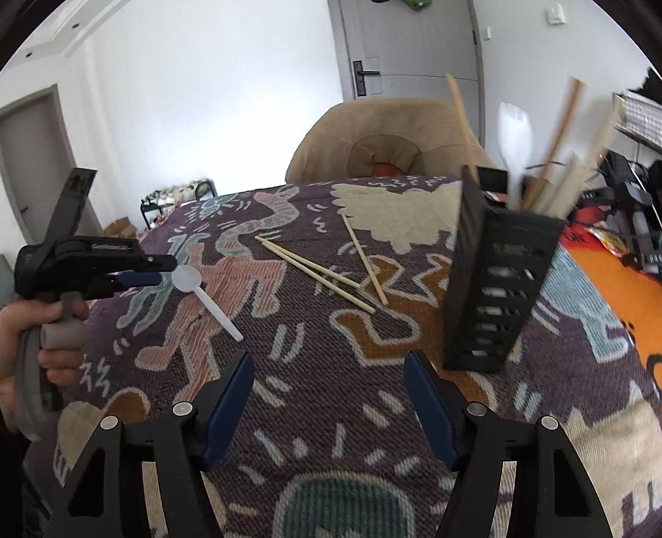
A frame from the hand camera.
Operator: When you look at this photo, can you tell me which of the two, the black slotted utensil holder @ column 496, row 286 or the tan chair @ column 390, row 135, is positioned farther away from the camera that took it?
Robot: the tan chair
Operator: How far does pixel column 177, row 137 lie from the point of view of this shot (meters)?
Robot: 1.595 m
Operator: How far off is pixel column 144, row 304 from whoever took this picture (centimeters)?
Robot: 28.0 cm
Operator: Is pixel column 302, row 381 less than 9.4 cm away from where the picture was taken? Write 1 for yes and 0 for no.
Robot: 0
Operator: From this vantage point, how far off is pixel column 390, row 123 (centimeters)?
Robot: 63.2 cm
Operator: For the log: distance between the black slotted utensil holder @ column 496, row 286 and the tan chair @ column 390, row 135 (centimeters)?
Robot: 63.4 cm
